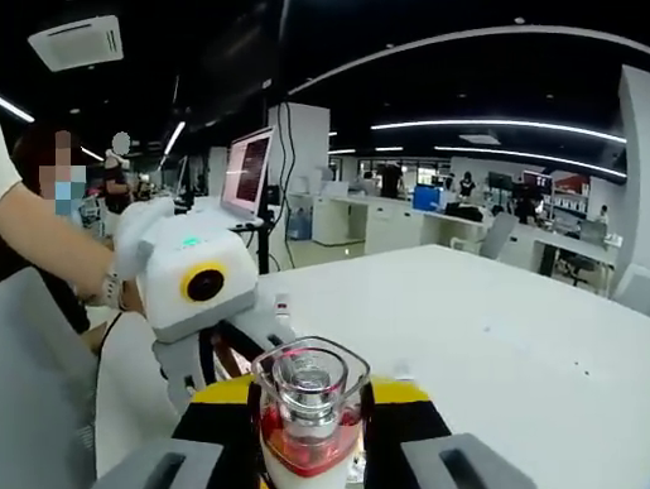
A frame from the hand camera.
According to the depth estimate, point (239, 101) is 55.3 cm from the camera.
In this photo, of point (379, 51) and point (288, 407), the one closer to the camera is point (288, 407).
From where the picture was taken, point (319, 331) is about 41.2 cm away.
